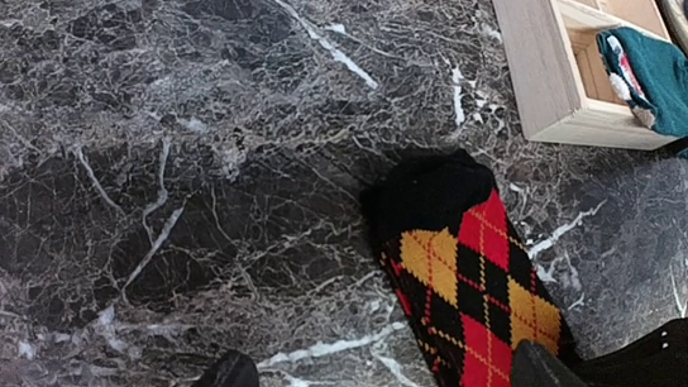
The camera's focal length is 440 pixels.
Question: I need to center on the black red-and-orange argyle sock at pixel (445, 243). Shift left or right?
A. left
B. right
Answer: B. right

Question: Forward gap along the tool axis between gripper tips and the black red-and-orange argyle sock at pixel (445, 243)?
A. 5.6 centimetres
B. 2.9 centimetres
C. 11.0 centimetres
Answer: C. 11.0 centimetres

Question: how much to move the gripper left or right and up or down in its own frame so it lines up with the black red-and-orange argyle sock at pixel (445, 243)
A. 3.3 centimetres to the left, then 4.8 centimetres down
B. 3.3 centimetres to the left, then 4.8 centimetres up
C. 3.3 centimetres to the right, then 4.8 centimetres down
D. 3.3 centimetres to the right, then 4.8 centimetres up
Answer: C. 3.3 centimetres to the right, then 4.8 centimetres down

